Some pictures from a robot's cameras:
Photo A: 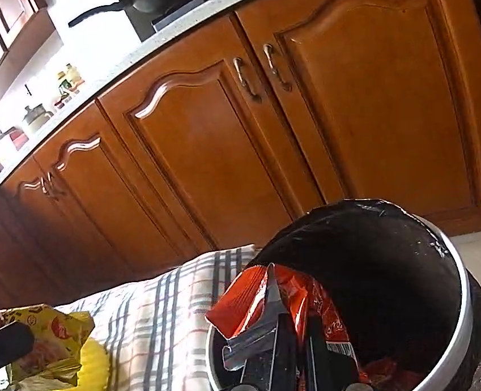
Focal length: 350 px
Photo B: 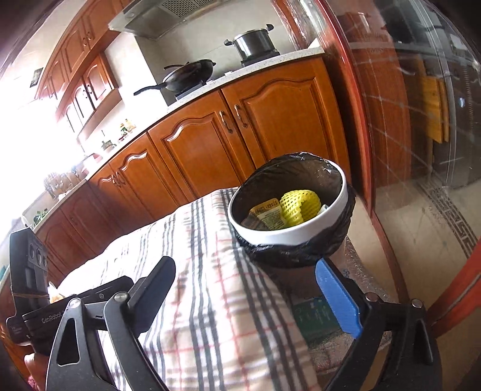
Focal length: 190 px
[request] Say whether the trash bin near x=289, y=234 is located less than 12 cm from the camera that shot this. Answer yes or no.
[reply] No.
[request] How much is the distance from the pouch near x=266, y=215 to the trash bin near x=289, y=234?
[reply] Approximately 10.5 cm.
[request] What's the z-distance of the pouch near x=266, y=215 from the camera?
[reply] Approximately 31.8 cm.
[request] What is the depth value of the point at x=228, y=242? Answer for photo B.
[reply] Approximately 26.8 cm.
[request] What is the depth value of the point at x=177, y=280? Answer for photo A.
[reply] Approximately 38.7 cm.
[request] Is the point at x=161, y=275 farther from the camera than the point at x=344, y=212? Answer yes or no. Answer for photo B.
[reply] No.
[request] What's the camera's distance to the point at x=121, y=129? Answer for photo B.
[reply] Approximately 131.5 cm.
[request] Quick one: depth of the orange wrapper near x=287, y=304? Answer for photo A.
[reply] Approximately 11.8 cm.
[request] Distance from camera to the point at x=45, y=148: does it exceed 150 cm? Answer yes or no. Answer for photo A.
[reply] No.
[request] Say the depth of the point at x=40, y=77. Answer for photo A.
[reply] Approximately 157.9 cm.
